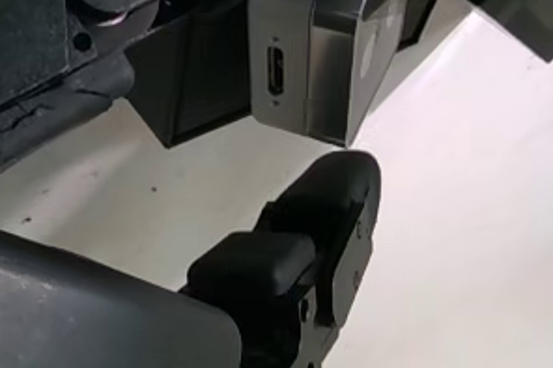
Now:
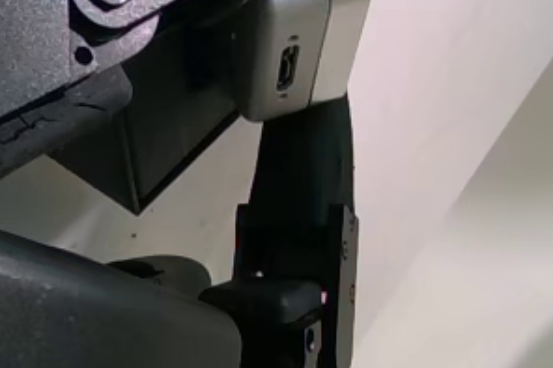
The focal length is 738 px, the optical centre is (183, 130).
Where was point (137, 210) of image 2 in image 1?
[169, 144]
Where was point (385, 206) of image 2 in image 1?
[401, 276]
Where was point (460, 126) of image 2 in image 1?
[502, 228]
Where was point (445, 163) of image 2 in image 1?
[474, 260]
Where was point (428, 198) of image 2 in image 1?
[446, 288]
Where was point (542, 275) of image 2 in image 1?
out of view
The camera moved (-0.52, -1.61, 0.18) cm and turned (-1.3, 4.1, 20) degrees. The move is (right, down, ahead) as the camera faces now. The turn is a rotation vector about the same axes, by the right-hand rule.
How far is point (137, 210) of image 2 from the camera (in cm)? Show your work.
Same point in image 1: (169, 144)
Lens distortion: small
With the camera's turn undone = (169, 144) rotated by (1.3, -4.1, -20) degrees = (120, 141)
Parallax in y = 141 − 210 = -69 px
Pixels from centre = 141 − 130 = 11 px
Depth = (focal length × move down − pixels from centre × move ahead) ÷ parallax = (738 × (-1.61) − 11 × 0.18) ÷ (-69) = (-1188.18 − 1.98) ÷ (-69) = -1190.16 ÷ (-69) = 17.2 cm
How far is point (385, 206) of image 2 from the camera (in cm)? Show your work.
Same point in image 1: (401, 276)
Lens distortion: small
With the camera's turn undone = (401, 276) rotated by (1.3, -4.1, -20) degrees = (378, 184)
Parallax in y = 184 − 206 = -22 px
Pixels from centre = 184 − 130 = 54 px
Depth = (focal length × move down − pixels from centre × move ahead) ÷ parallax = (738 × (-1.61) − 54 × 0.18) ÷ (-22) = (-1188.18 − 9.72) ÷ (-22) = -1197.9 ÷ (-22) = 54.5 cm
